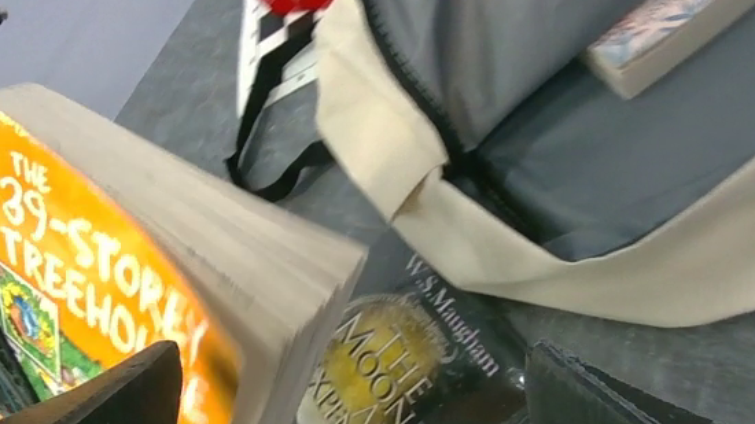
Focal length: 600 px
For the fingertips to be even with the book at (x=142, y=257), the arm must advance 3 centimeters.
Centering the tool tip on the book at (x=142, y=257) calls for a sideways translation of 6 centimeters to the left.
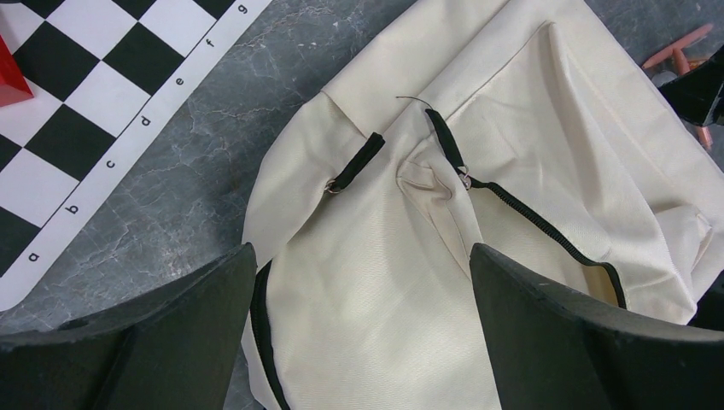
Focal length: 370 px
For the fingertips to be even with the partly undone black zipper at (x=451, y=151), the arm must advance 11 centimeters.
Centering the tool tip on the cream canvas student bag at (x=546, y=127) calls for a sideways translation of 14 centimeters to the right.
